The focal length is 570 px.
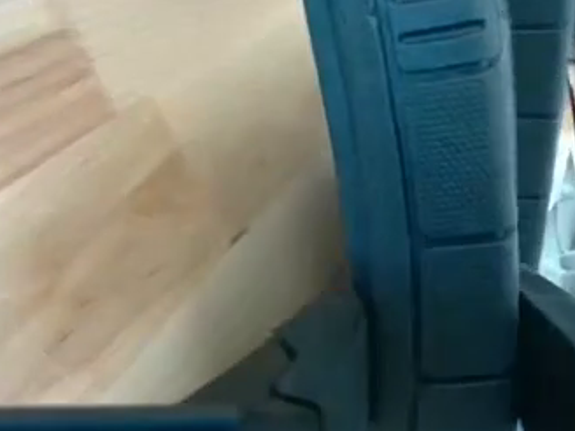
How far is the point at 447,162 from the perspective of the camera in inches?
3.04

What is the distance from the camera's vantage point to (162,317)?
12.8cm

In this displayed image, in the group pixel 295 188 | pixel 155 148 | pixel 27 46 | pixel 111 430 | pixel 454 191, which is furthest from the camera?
pixel 295 188

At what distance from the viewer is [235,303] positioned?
14.5 centimetres

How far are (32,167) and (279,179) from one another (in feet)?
0.218

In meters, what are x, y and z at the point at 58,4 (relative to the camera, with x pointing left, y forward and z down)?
(0.041, 0.109, -0.038)

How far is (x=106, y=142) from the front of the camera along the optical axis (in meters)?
0.117

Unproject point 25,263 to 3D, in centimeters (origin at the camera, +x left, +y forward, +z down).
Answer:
(4.4, 10.5, 0.8)

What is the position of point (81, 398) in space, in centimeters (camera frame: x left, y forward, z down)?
(3.7, 11.4, 3.4)

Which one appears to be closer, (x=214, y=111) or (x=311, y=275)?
(x=214, y=111)

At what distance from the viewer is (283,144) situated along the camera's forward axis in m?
0.159

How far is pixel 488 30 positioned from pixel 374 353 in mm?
50

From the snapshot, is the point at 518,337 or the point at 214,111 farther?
the point at 214,111

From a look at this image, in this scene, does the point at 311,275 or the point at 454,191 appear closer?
the point at 454,191

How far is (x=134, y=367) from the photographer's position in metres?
0.123

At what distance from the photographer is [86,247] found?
114 millimetres

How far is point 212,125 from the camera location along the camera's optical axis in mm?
139

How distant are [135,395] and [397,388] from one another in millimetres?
60

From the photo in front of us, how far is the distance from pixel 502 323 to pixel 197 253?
0.248 ft

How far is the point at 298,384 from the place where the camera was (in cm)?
6.3

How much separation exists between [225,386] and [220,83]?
0.092m

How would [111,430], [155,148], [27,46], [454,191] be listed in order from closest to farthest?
[111,430] < [454,191] < [27,46] < [155,148]

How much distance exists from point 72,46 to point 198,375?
0.075 meters
